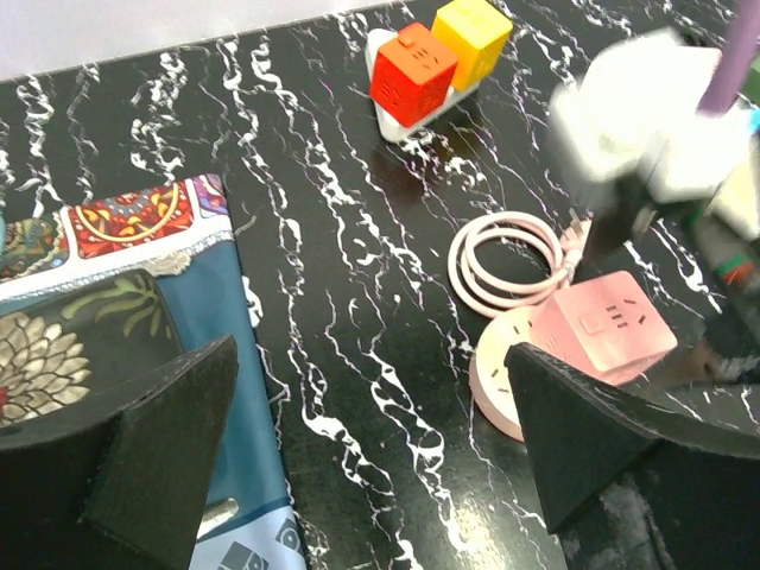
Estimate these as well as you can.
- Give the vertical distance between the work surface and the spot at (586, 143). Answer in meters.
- 0.247 m
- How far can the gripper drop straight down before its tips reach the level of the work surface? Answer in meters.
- 0.209 m
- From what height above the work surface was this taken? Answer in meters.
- 0.347 m
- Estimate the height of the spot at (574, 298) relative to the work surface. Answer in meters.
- 0.089 m
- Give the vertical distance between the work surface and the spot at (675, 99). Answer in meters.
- 0.258 m
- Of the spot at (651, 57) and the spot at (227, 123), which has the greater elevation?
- the spot at (651, 57)
